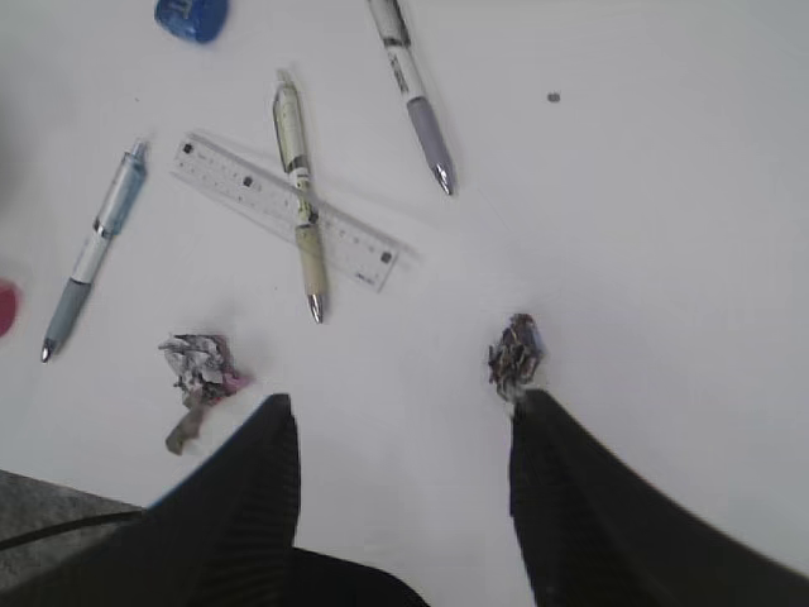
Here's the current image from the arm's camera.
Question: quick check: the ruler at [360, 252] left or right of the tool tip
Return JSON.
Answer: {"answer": "left"}

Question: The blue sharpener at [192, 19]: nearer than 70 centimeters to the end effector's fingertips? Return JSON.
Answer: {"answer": true}

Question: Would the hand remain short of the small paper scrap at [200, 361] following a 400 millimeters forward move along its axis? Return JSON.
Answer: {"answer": false}

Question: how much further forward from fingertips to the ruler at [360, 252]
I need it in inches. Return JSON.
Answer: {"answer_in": 8.0}

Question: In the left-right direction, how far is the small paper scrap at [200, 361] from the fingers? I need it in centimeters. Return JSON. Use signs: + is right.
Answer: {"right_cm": -10.9}

